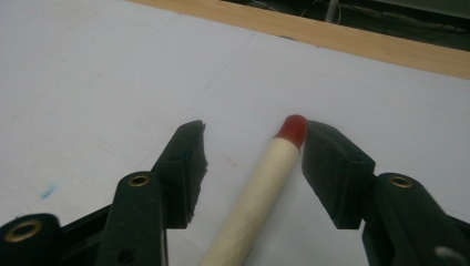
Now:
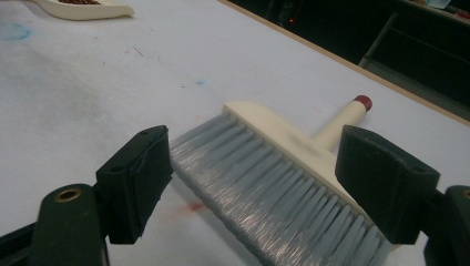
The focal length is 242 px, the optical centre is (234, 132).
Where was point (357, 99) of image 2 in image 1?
[283, 131]
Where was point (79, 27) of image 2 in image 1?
out of view
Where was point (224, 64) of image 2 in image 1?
[94, 129]
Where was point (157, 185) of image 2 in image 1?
on the gripper
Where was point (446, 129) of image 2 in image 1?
[440, 101]
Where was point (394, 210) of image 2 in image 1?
on the gripper
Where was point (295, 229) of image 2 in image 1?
out of view
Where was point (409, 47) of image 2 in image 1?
out of view
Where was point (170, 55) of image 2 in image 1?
[11, 151]
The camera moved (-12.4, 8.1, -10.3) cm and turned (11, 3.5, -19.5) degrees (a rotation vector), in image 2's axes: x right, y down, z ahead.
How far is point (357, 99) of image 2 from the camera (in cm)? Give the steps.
Match in image 1: (283, 131)
Lens distortion: small
Without the rotation = (283, 131) rotated by (-11, -3.5, 19.5) degrees = (259, 191)
Shift in x = 259 - 357 = -98 px
Pixels from centre = 259 - 234 = 25 px
Depth = (focal length * move right - pixels from centre * move ahead) / shift = (242 * (-12.4) - 25 * (-10.3)) / (-98) = (-3000.8 - (-257.5)) / (-98) = -2743.3 / (-98) = 28.0 cm
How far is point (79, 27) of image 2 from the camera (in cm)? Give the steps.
Match in image 1: out of view, so can't triangulate
Depth by eye ~ 29.1 cm
